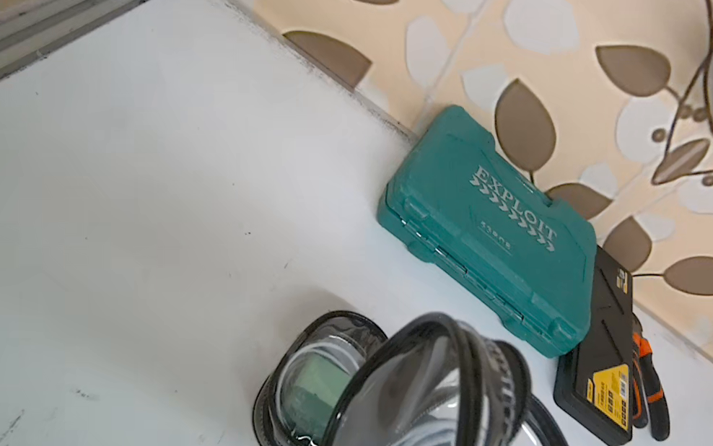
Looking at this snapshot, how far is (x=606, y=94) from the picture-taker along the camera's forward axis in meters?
0.49

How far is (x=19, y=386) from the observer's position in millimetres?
298

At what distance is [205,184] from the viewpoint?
0.42m

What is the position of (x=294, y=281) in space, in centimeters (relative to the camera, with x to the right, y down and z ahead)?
(-4.5, 4.4, 40.3)

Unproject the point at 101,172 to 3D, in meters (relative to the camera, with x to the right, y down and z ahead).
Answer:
(-0.174, -0.032, 0.388)

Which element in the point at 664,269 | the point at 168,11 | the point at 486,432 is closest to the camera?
the point at 486,432

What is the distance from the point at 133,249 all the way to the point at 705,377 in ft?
2.30

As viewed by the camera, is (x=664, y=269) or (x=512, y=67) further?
(x=664, y=269)

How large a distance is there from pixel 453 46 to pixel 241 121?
234mm

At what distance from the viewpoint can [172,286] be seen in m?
0.36

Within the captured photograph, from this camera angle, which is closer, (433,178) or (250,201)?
(250,201)

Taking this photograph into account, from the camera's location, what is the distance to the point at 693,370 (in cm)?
58.6

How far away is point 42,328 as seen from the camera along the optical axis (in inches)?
12.53

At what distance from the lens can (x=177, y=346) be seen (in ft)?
1.12

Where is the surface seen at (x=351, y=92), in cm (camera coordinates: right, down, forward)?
(0.0, -14.6, 59.4)

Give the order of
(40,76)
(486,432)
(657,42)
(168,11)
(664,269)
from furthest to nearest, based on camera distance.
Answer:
(664,269)
(168,11)
(657,42)
(40,76)
(486,432)

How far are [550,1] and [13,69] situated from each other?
45.1 centimetres

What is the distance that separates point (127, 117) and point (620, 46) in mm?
456

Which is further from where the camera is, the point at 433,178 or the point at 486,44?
the point at 486,44

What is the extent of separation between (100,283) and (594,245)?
480 mm

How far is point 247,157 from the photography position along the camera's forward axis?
1.489 feet

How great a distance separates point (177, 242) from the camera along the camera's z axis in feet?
1.25

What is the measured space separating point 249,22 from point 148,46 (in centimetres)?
11.6
